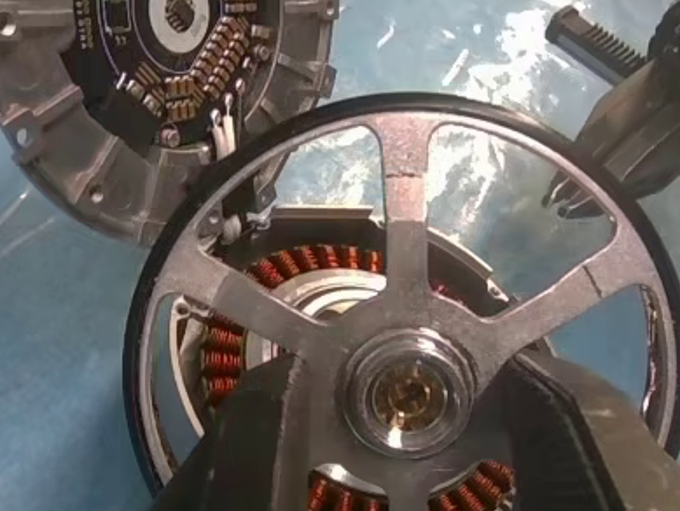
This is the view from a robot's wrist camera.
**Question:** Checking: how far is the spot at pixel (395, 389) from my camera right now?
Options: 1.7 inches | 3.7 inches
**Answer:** 3.7 inches

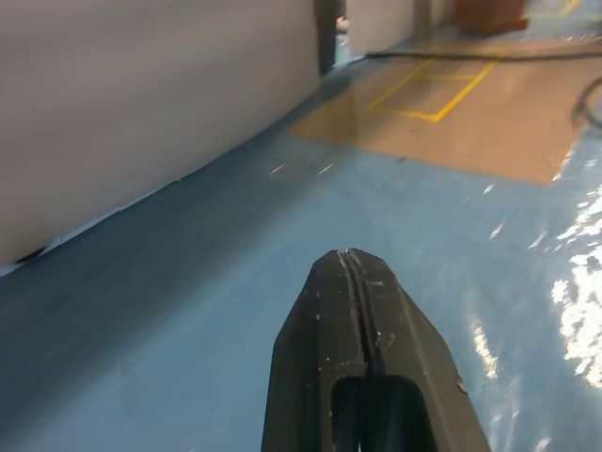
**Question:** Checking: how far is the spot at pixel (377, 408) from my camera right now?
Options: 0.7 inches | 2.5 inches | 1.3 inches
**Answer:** 2.5 inches

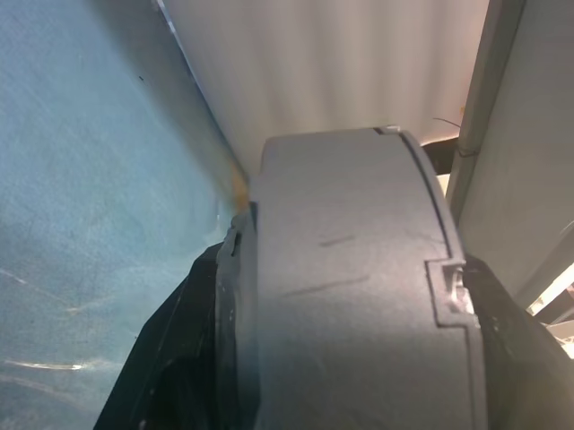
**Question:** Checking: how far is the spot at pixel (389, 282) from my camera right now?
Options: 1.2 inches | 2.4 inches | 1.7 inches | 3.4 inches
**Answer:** 2.4 inches

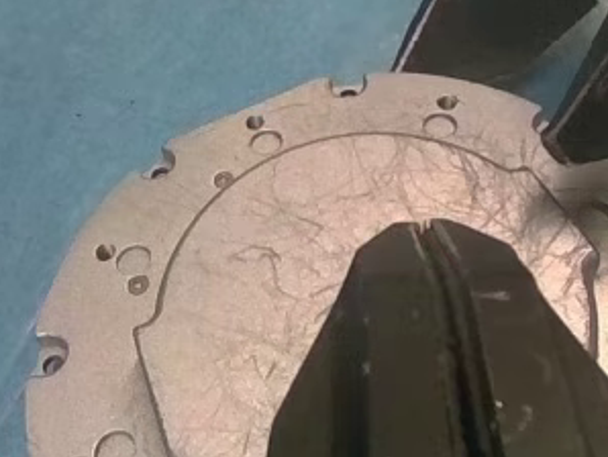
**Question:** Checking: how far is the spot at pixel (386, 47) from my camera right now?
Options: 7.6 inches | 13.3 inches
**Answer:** 7.6 inches

